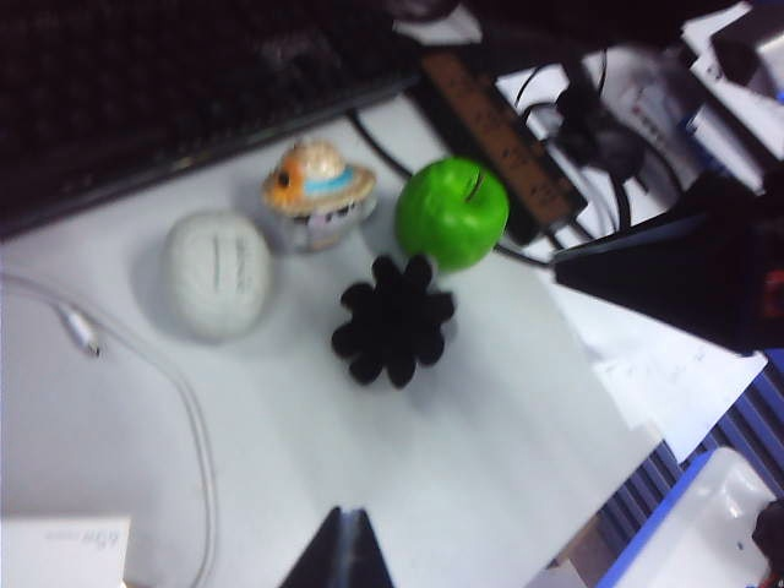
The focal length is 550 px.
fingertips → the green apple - 30.2 cm.
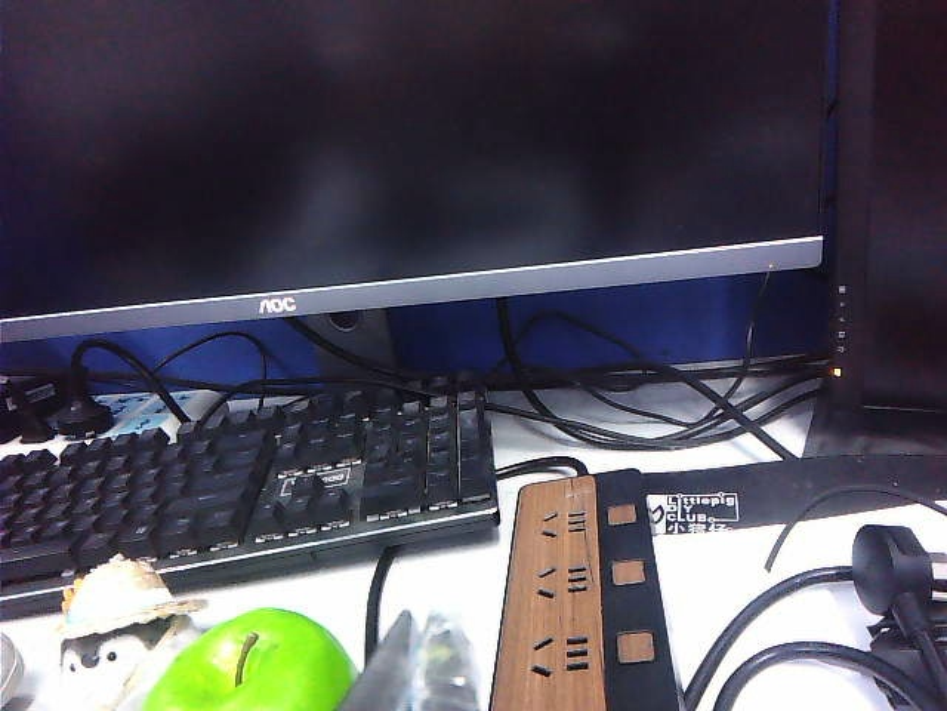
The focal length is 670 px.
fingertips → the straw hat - 26.6 cm.
